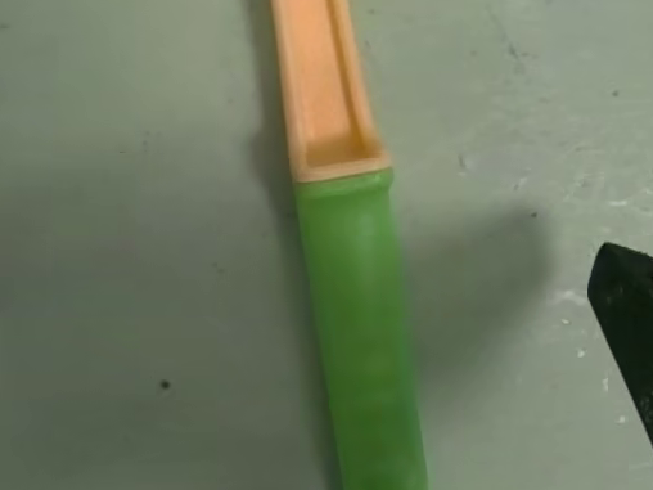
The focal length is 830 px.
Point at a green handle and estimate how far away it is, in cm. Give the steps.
Pixel: (351, 246)
Edges: (328, 392), (412, 382)
Apparent size = √((412 - 328)² + (392 - 382)²) = 85 px
Physical size ≈ 1.4 cm
Depth = focal length · physical size / apparent size = 830 · 1.4 / 85 = 13.7 cm
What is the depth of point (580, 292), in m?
0.14
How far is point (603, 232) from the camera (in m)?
0.14
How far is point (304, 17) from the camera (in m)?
0.12
